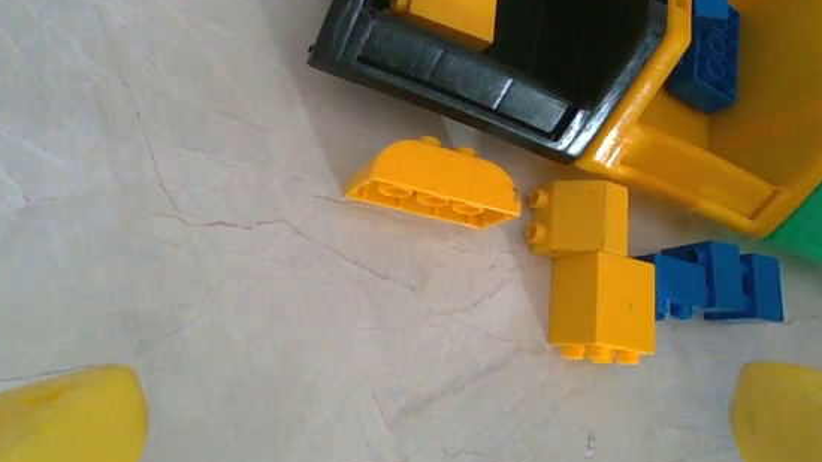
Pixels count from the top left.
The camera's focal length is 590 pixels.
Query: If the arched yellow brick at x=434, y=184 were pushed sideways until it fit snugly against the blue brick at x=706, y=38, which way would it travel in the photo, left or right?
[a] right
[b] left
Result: a
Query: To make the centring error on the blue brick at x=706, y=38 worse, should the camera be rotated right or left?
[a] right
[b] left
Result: b
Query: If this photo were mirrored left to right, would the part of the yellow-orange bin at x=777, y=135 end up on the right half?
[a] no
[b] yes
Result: a
